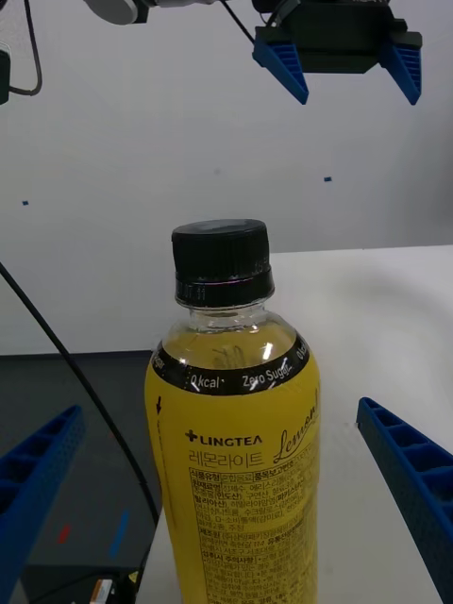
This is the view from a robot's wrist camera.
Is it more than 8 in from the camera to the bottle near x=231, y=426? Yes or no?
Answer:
No
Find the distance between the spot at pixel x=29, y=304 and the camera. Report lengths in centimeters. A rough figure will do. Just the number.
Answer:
32
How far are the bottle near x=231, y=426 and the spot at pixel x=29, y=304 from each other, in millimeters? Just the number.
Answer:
277
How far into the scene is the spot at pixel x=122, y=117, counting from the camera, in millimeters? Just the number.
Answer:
1535
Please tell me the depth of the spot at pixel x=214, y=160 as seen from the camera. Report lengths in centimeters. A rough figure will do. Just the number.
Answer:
160
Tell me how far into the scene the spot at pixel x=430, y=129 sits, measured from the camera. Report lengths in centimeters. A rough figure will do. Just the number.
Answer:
151
